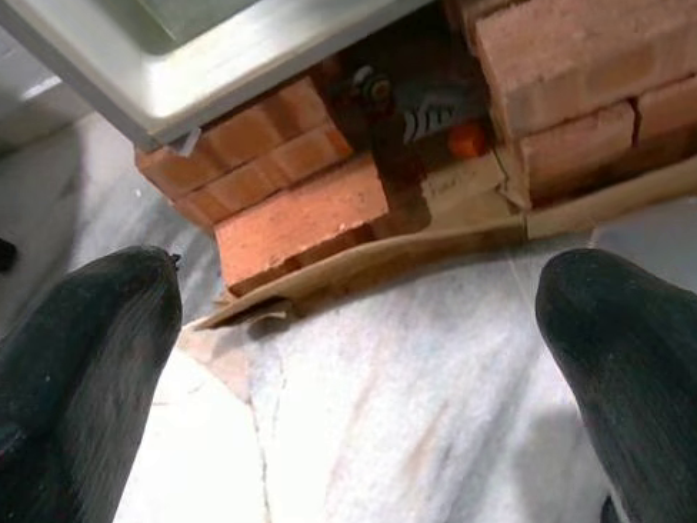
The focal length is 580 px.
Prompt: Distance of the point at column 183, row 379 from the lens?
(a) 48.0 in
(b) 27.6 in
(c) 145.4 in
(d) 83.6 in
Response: b

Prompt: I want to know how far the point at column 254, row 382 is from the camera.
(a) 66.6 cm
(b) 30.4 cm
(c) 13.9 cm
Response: a

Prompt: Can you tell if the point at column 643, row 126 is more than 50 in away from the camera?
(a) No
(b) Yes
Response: a

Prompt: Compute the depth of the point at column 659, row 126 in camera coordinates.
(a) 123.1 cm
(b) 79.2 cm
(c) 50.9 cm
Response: c

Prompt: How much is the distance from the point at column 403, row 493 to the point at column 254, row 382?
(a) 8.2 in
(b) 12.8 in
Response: a

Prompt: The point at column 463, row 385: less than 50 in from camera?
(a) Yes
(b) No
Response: a

